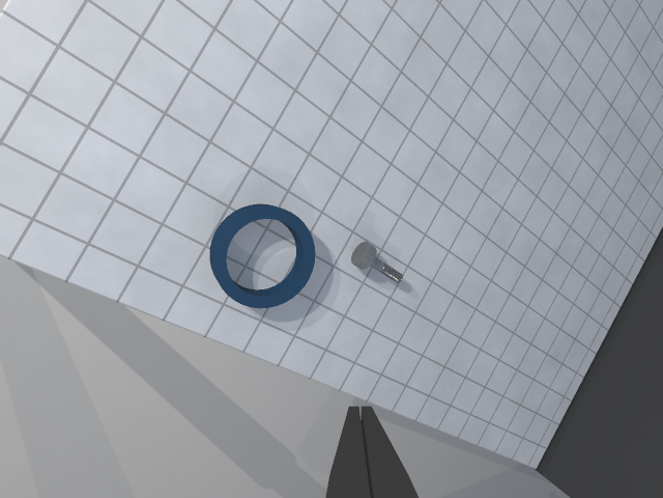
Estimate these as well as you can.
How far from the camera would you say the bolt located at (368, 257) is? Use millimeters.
431
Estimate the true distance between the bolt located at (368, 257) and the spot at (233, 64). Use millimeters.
226
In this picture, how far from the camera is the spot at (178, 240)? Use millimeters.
380
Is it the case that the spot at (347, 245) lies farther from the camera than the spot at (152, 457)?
No
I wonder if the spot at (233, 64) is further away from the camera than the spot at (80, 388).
No
